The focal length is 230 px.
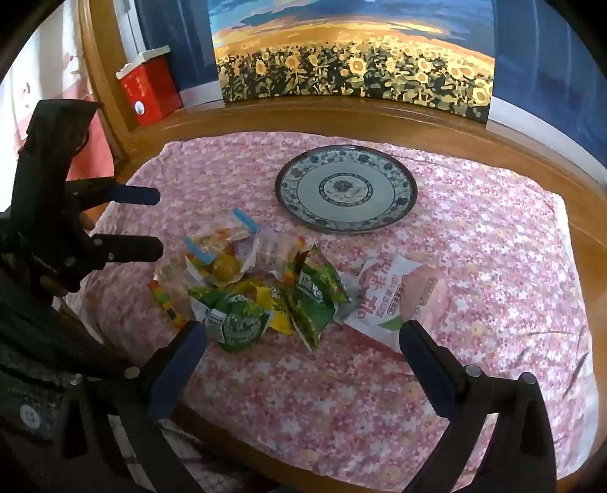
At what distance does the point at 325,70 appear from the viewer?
0.294 meters

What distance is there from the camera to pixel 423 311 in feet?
0.473

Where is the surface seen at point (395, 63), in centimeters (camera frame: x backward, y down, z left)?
(-24.4, -28.9, -13.8)

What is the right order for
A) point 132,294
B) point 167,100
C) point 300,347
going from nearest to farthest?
1. point 300,347
2. point 132,294
3. point 167,100

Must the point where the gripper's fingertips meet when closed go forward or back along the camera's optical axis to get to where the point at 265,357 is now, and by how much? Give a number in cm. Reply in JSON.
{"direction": "forward", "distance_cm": 3.0}

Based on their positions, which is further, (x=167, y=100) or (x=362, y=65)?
(x=167, y=100)

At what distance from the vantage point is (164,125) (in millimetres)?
438

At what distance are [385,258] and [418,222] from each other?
68 mm

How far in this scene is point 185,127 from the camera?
422 mm

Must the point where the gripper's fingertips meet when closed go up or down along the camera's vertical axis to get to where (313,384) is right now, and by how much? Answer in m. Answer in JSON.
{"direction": "down", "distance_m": 0.053}

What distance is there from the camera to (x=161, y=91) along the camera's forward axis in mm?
430

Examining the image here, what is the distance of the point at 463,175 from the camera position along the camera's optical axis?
26.3 centimetres

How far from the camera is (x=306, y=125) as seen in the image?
1.125 feet

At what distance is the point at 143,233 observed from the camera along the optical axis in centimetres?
28.4

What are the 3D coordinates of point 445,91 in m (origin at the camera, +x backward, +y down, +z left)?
(-0.242, -0.249, -0.216)

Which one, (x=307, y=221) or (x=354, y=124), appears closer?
(x=307, y=221)

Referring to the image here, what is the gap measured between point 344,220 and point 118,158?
2.819 ft

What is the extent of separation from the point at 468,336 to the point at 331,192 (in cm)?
22.5

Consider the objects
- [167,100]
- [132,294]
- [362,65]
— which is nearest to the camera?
[132,294]

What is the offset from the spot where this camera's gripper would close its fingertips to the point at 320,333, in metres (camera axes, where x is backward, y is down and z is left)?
(-0.045, 0.025, -0.011)

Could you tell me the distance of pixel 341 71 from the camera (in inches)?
11.26

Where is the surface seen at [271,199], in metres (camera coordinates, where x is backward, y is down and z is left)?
(-0.292, -0.070, 0.043)

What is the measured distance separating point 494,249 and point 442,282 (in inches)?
5.02

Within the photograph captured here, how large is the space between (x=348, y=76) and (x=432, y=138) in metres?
0.166

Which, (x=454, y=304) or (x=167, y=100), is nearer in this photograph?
(x=454, y=304)

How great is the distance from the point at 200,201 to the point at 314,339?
253mm

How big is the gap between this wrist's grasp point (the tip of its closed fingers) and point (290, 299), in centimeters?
5.4
